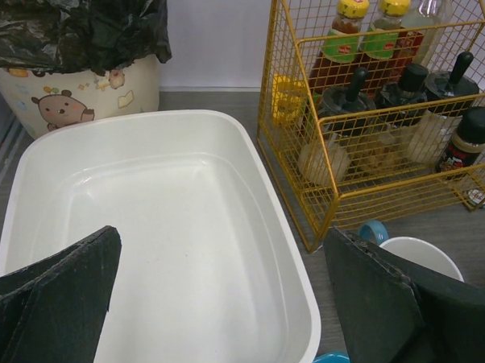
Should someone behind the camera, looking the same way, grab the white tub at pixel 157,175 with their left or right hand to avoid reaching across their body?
left
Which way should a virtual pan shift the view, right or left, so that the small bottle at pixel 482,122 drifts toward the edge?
left
